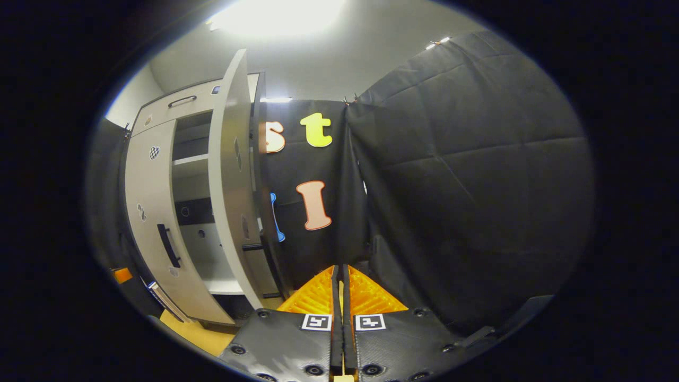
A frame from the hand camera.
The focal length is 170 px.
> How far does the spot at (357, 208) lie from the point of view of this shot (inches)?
I'd estimate 42.6 inches.
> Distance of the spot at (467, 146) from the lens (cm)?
Approximately 43.4 centimeters.
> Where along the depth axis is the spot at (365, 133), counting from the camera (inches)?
Roughly 37.6 inches.
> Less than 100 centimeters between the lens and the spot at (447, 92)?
yes
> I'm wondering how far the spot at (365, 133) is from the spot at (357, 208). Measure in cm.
~53.1 centimeters
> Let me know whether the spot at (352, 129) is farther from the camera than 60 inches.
no
